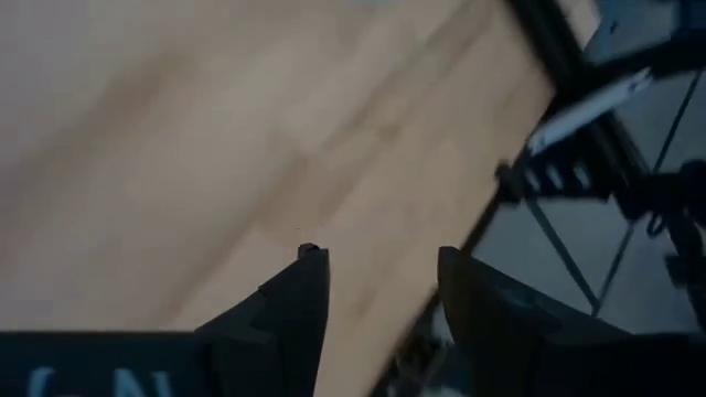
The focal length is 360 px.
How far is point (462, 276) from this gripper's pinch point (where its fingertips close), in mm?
28

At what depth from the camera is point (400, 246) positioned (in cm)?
37.6

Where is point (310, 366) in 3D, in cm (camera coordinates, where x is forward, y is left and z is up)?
(8.0, 1.0, -3.7)

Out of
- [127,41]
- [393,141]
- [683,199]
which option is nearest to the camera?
[127,41]

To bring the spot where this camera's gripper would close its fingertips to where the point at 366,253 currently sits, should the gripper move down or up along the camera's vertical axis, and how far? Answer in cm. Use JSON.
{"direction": "down", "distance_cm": 3.1}

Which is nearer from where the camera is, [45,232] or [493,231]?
[45,232]

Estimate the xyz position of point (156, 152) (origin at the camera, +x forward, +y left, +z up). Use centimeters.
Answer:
(26.4, 14.9, 3.7)

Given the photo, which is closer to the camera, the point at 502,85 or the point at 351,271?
the point at 351,271

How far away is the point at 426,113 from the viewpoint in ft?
1.299

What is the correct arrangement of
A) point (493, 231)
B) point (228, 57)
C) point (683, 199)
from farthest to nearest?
point (683, 199) → point (493, 231) → point (228, 57)

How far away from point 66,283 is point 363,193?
241mm

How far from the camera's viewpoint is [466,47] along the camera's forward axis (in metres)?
0.429

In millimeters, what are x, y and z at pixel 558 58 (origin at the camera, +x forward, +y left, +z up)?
(499, -286, 202)

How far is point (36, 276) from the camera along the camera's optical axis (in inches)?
9.05

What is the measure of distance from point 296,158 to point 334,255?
0.097 m

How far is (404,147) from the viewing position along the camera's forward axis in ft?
1.244

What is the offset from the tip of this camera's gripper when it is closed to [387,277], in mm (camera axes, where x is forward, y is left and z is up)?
(257, -23, -58)

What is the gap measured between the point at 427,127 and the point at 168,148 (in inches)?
10.18

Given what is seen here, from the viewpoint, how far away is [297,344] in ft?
0.220

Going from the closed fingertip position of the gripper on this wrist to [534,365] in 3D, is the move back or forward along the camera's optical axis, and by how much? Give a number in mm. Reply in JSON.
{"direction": "back", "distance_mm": 50}

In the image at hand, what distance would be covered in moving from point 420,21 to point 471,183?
7.62 inches

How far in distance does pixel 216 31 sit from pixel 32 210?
18.2 centimetres

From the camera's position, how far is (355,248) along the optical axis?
348 millimetres

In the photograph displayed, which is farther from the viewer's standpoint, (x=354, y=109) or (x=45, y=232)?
(x=354, y=109)

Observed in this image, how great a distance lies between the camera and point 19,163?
0.742 ft

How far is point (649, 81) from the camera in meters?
0.440

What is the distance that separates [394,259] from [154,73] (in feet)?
0.878
